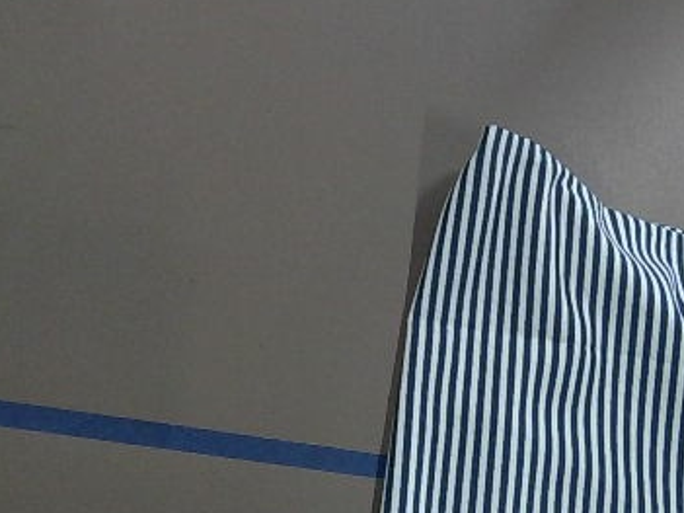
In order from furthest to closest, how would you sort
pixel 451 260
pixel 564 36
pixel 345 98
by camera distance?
1. pixel 564 36
2. pixel 345 98
3. pixel 451 260

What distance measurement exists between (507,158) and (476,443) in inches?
5.05

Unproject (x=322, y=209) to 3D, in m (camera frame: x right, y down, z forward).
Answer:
(-0.008, -0.020, 0.405)

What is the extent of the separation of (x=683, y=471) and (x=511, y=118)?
0.597 feet

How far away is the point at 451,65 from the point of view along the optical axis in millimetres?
441

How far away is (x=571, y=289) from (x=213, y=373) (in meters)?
0.160

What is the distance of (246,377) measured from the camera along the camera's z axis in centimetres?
37.4

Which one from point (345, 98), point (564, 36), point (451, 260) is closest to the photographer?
point (451, 260)

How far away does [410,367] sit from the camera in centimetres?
38.3

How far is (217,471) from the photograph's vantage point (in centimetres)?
35.9

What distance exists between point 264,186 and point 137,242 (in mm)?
60

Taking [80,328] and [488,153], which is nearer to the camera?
[80,328]

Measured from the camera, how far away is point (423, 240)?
0.407m

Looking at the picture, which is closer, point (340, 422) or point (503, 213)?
point (340, 422)

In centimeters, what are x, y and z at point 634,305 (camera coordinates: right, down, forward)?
(13.0, 2.1, 39.5)

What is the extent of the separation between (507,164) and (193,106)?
142mm

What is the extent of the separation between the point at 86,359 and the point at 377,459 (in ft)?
0.403

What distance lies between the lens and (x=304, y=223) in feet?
1.319

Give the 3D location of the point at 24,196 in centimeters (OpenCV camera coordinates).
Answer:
(-13.1, -2.4, 39.0)

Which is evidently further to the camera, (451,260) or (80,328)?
(451,260)

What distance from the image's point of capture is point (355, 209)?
1.337 ft

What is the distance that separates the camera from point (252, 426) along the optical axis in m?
0.367

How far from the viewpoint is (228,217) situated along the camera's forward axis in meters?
0.398
